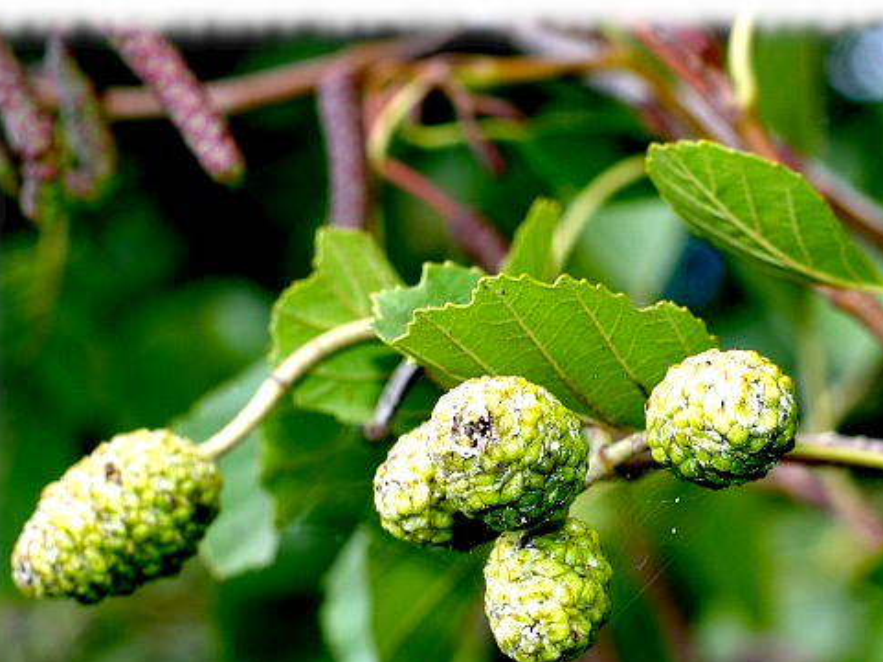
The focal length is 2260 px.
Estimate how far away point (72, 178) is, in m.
0.283
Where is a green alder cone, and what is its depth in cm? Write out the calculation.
Pixel: (118, 518)
Edge pixels: (17, 584), (210, 459)
Size in the image = √((210 - 17)² + (584 - 459)²) = 230 px
Real size ≈ 2.2 cm
Depth = focal length · real size / size in the image = 2260 · 2.2 / 230 = 21.6 cm
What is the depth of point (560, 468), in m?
0.203
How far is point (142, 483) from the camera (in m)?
0.221
